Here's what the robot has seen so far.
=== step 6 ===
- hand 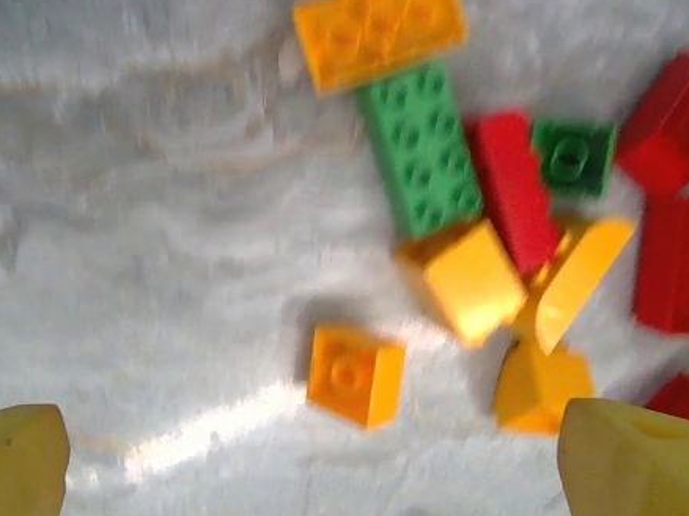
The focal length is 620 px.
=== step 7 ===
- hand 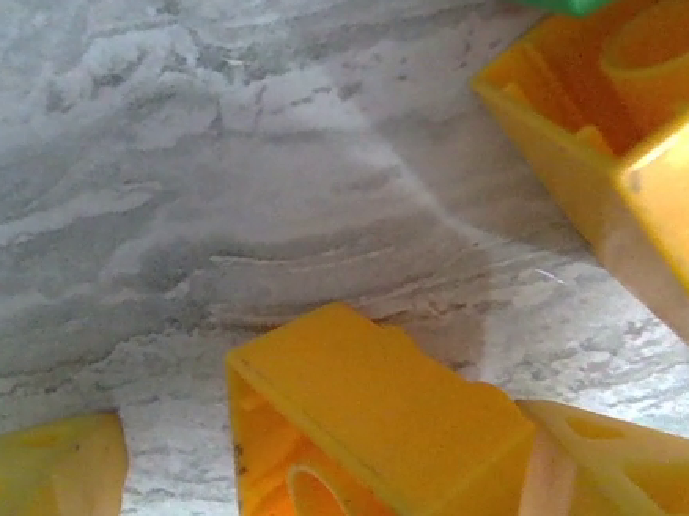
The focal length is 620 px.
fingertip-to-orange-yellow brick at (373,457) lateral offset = right by 6mm
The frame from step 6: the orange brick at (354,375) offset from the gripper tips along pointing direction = 116mm
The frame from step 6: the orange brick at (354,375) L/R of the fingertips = right
